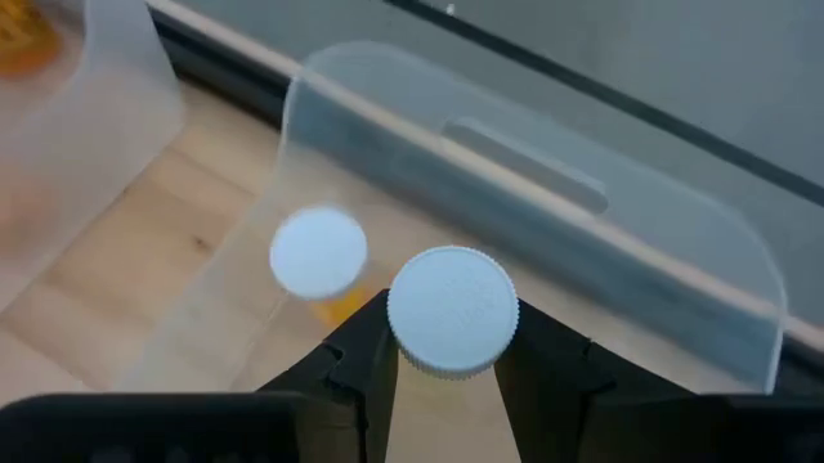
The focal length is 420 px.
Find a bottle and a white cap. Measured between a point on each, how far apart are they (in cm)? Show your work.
Bottle: pixel (30, 39), depth ≈ 20.0 cm
White cap: pixel (453, 300), depth ≈ 8.5 cm
Difference in the image plane ≈ 22.1 cm
Depth difference = 20.0 - 8.5 = 11.5 cm
Distance = √(difference in the image plane² + depth difference²) = √(22.1² + 11.5²) = 24.9 cm
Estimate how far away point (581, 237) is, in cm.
16.2
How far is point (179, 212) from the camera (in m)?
0.18
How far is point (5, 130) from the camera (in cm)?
19.5
